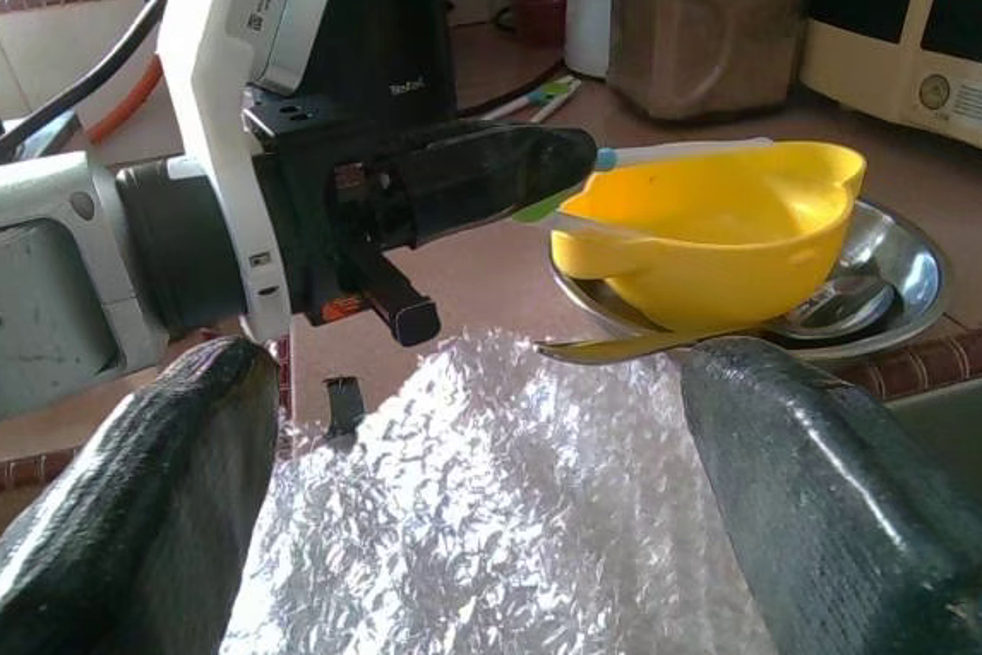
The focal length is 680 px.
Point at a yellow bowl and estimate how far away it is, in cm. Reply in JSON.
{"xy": [784, 198], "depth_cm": 30.5}
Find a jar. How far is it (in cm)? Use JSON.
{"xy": [706, 14], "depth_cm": 44.0}
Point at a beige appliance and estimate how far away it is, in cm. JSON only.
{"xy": [905, 47], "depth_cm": 38.8}
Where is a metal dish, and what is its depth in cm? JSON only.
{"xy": [886, 246], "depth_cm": 28.8}
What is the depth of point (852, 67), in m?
0.431
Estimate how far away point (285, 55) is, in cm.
18.5
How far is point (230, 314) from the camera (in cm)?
18.9
